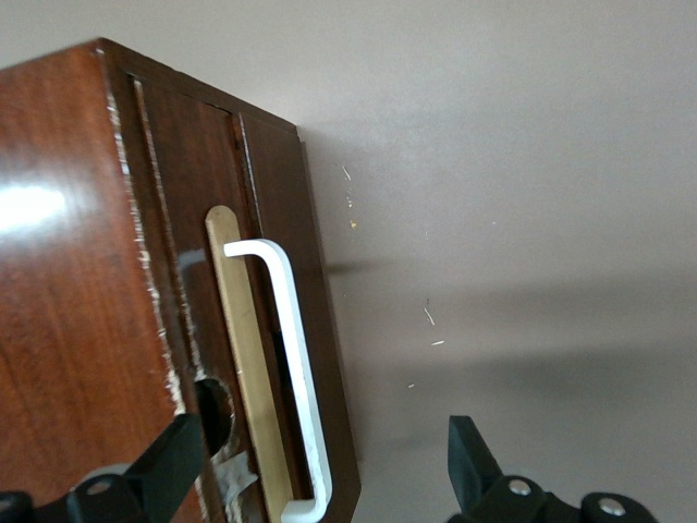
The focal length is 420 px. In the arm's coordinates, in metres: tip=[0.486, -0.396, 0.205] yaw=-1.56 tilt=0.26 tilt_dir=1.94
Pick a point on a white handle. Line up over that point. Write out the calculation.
White handle: at (316, 454)
Where the gripper would land: (400, 294)
Error right in the picture ≈ -0.024 m
Error up in the picture ≈ -0.051 m
Picture right, in the arm's axes = (cos(yaw), sin(yaw)) = (cos(-1.56), sin(-1.56)) = (0.011, -1.000)
Picture up, in the arm's axes = (-sin(yaw), cos(yaw)) = (1.000, 0.011)
Move = error right × picture right + error up × picture up = -0.024 × (0.011, -1.000) + (-0.051) × (1.000, 0.011) = (-0.051, 0.023) m
Goal = tip + move = (0.486, -0.396) + (-0.051, 0.023) = (0.435, -0.373) m
Length of the move = √((-0.051)² + 0.023²) = 0.056 m
Lined up before moving (within 0.02 m)? 0.056 ≥ 0.02, so no
